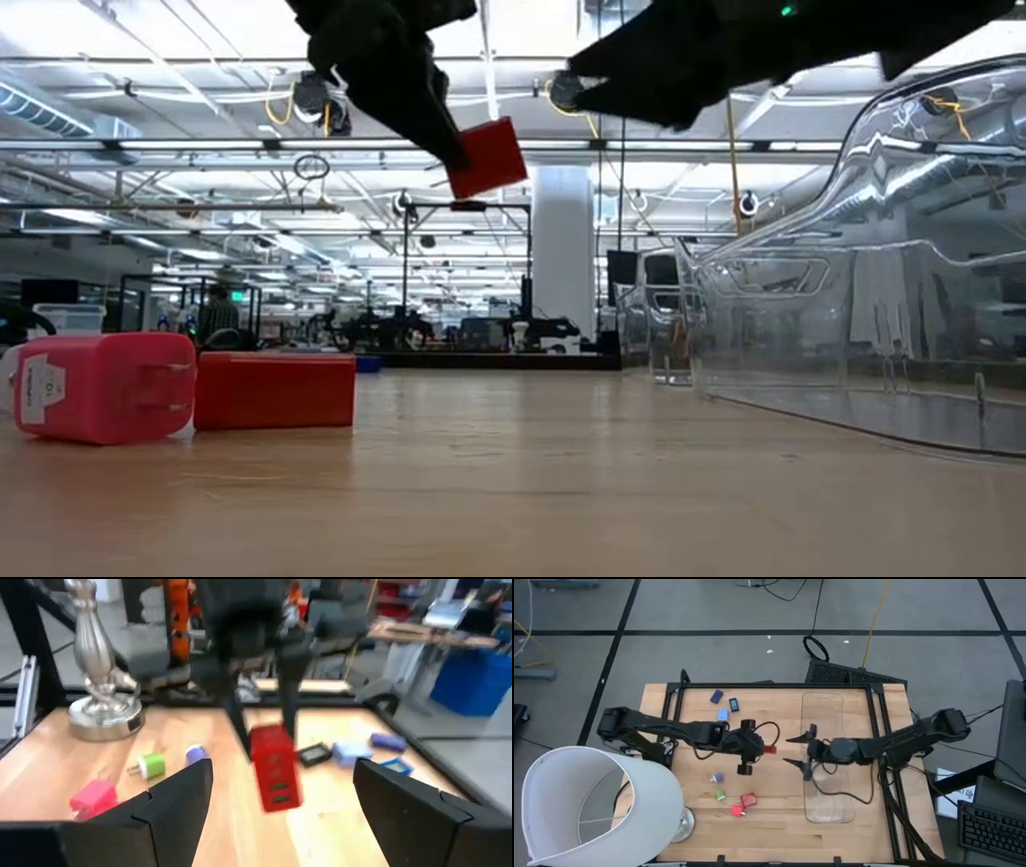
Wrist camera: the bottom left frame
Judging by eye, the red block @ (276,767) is 17.0 cm from the camera.
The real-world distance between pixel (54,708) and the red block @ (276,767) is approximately 53.7 cm.
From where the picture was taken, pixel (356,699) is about 64.2 cm away.
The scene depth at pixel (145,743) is 44.3 cm.
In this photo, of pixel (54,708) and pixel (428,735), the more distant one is pixel (428,735).
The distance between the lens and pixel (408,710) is 254.9 cm.
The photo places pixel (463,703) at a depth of 254.7 cm.
